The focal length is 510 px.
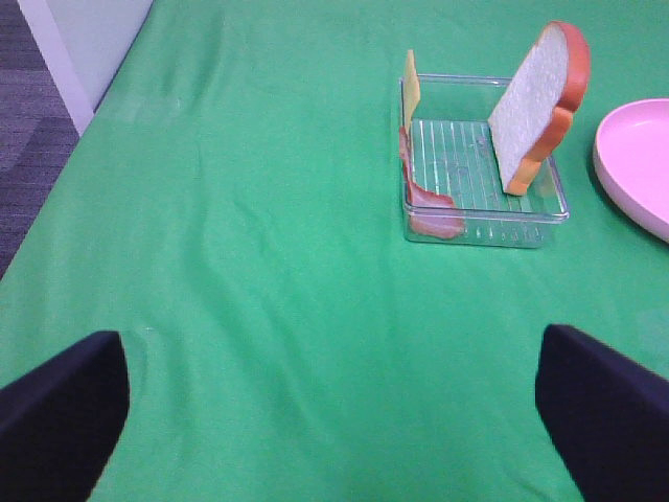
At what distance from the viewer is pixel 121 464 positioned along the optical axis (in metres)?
0.339

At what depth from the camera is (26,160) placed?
1.638 metres

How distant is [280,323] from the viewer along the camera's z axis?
0.406 meters

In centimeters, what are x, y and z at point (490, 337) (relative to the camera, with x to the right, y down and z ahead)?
(12.3, 8.5, 40.3)

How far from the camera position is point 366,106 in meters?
0.587

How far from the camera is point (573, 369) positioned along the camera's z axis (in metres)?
0.106

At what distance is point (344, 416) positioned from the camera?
361mm

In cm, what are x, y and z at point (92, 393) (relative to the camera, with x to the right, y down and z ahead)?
(-4.8, 3.3, 10.3)

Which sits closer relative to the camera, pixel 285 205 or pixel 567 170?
pixel 285 205

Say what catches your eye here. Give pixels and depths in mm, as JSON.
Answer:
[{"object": "floor", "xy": [41, 127], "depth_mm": 1742}]

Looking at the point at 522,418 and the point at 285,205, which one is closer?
the point at 522,418

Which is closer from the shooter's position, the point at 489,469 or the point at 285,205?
the point at 489,469

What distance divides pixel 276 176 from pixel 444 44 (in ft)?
1.042

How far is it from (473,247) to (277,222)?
0.178 metres

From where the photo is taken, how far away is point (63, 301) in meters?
0.416

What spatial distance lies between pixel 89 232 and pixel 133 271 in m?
0.064

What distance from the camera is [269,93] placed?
23.59 inches

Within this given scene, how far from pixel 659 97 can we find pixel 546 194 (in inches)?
10.06
